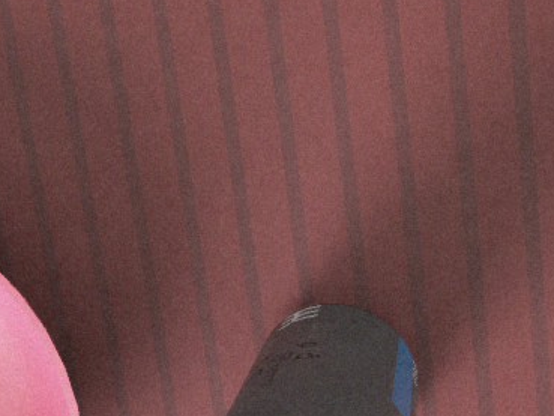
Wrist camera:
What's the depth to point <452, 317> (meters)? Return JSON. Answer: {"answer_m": 0.295}
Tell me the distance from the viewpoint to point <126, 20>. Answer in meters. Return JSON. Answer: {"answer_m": 0.292}
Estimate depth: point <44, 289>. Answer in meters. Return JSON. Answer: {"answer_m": 0.318}
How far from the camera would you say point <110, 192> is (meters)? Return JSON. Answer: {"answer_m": 0.306}
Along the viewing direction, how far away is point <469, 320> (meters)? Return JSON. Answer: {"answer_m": 0.294}
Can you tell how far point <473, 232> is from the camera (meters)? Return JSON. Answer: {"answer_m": 0.288}
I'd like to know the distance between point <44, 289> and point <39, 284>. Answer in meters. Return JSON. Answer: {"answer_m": 0.002}
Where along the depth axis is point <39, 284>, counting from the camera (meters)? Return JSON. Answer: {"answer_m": 0.317}
